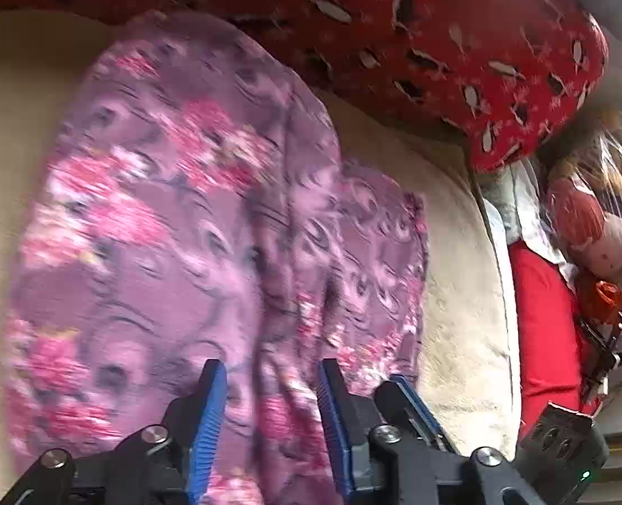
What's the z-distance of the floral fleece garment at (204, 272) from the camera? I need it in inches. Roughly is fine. About 6 inches.
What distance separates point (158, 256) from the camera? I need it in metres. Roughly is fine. The depth is 0.13 metres.
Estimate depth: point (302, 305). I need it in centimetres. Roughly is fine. Roughly 16 centimetres.
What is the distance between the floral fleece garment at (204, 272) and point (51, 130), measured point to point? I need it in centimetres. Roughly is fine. The distance is about 14 centimetres.
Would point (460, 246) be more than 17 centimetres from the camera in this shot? yes
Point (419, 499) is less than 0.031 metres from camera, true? no
